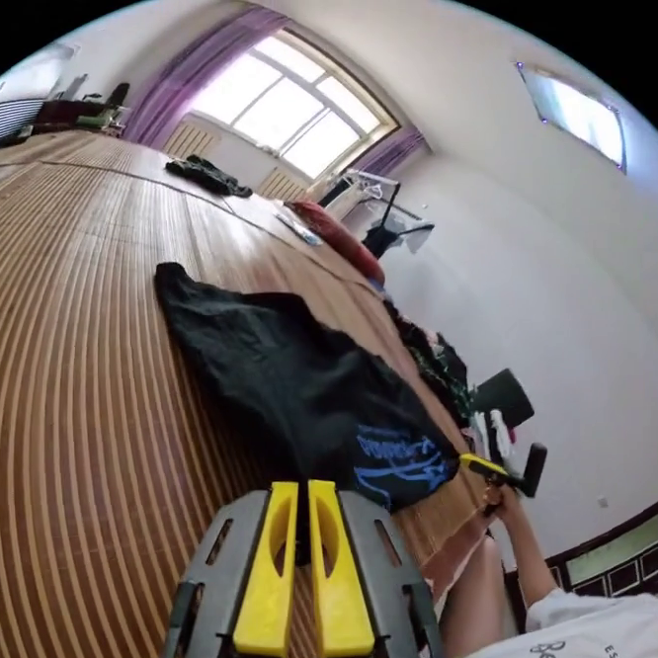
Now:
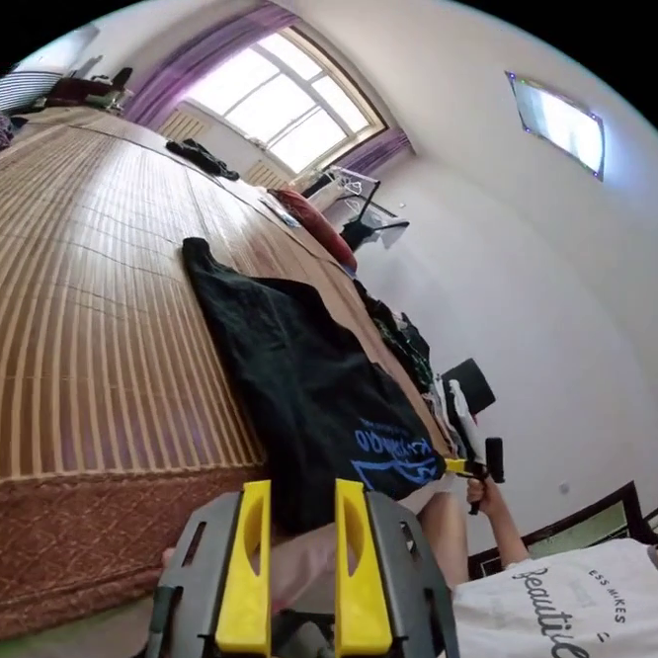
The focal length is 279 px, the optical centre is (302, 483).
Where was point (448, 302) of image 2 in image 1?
[479, 308]
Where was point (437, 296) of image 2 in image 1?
[468, 302]
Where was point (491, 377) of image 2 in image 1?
[528, 388]
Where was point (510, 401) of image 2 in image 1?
[548, 412]
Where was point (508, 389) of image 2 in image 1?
[546, 400]
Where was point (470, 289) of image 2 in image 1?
[501, 294]
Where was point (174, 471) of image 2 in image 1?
out of view
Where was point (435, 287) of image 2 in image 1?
[465, 292]
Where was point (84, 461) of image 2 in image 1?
out of view
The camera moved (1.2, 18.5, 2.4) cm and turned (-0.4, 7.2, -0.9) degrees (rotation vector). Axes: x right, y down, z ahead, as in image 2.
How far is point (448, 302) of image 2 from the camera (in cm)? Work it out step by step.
Match in image 1: (479, 308)
Lens distortion: too large to triangulate
Depth ≈ 313.1 cm
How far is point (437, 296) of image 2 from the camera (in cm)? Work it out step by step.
Match in image 1: (468, 302)
Lens distortion: too large to triangulate
Depth ≈ 319.1 cm
